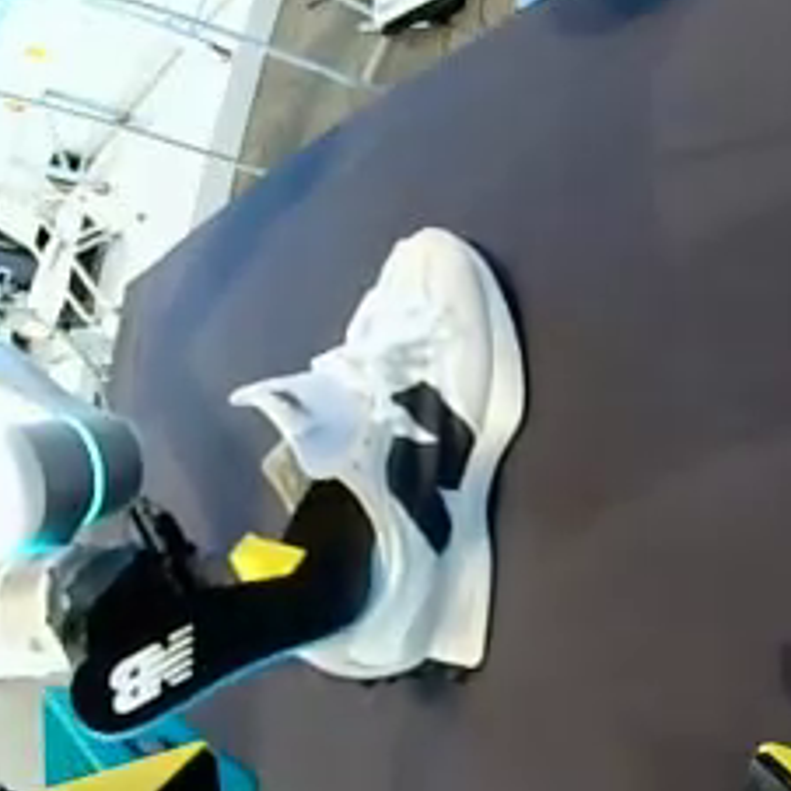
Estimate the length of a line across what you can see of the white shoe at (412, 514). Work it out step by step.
True size ≈ 22.8 cm
Opposite edges: (358, 305), (453, 667)
Size in pixels = sqrt((453 - 358)^2 + (667 - 305)^2) = 374 px
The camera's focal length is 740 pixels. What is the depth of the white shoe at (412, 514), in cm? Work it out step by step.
Depth = focal length * true size / size in pixels = 740 * 22.8 / 374 = 45.1 cm
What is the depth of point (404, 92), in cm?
60.7
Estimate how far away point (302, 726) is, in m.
0.589
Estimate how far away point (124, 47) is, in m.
3.116
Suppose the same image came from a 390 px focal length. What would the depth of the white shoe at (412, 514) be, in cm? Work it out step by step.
Depth = focal length * true size / size in pixels = 390 * 22.8 / 374 = 23.8 cm
